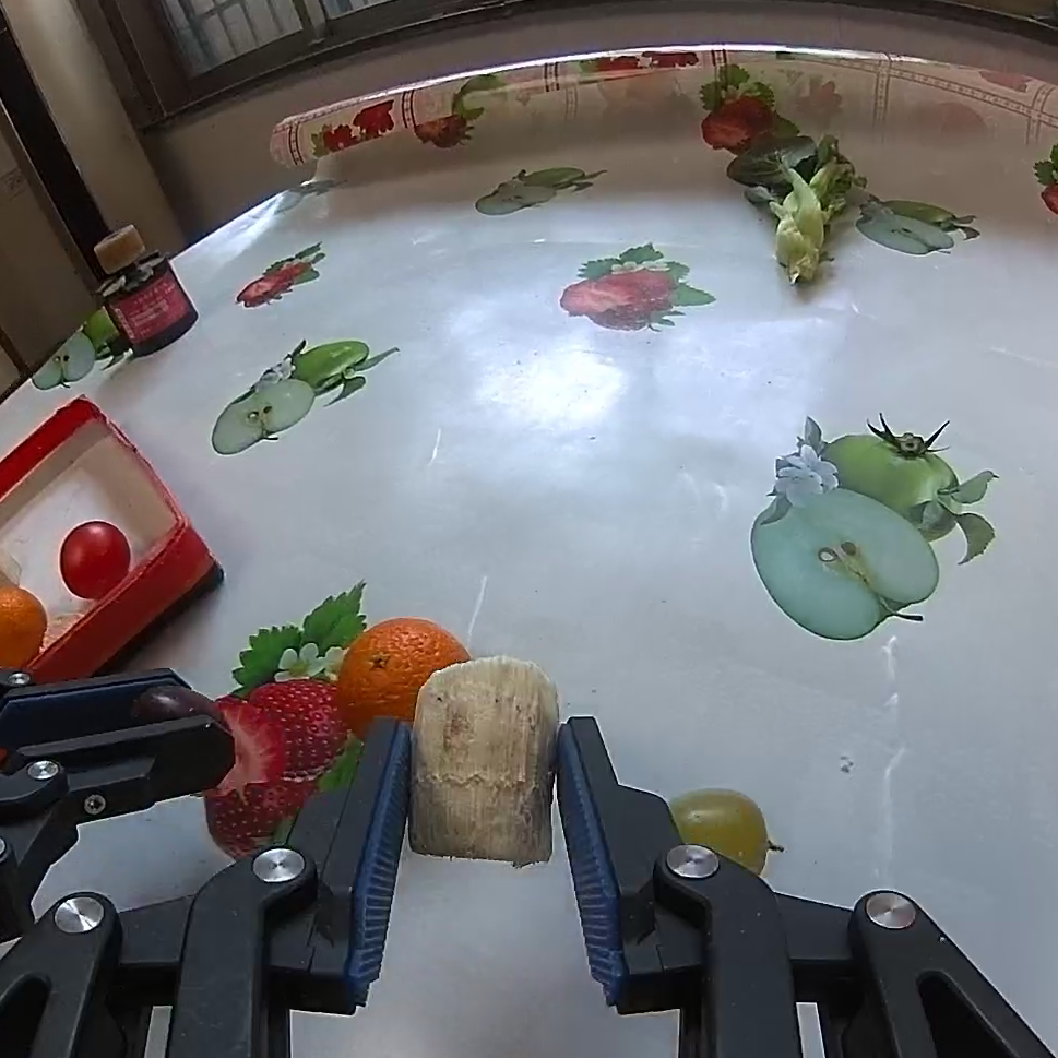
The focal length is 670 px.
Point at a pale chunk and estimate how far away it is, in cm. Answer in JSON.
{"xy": [484, 774], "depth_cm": 11.1}
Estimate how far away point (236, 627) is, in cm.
22.7
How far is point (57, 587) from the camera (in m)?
0.270
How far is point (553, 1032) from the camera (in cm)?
12.3
